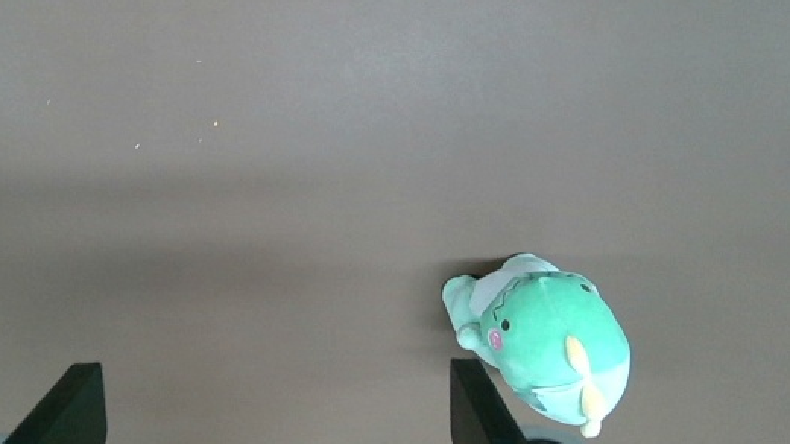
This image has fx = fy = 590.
Physically, the green plush toy is about 15.0 cm in length.
The width of the green plush toy is 9.9 cm.
Seen from the camera, the green plush toy lies at a depth of 42.8 cm.
